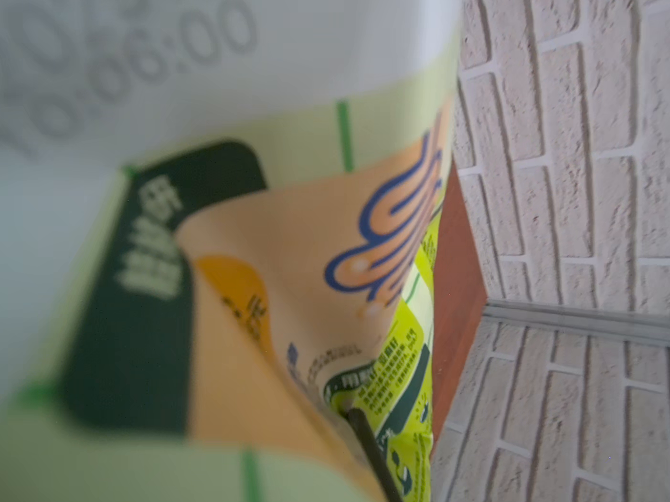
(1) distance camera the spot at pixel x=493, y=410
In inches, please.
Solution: 20.4 in
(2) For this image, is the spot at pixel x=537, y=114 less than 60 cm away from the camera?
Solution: Yes
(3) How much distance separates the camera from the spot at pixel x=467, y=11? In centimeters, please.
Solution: 41.4 cm
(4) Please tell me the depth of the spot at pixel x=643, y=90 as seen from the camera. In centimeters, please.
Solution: 37.8 cm
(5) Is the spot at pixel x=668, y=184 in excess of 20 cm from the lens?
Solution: Yes
